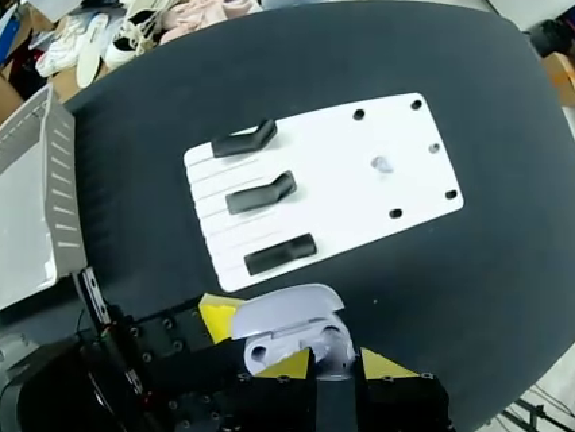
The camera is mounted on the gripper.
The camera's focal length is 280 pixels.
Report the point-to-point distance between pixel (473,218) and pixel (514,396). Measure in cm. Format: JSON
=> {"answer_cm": 32.2}
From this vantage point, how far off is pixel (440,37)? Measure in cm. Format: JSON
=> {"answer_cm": 34.1}
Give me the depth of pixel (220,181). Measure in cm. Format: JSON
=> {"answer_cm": 29.7}
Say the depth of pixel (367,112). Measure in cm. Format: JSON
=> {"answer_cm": 31.1}
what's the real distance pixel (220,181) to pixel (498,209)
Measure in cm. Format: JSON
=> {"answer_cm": 35.8}
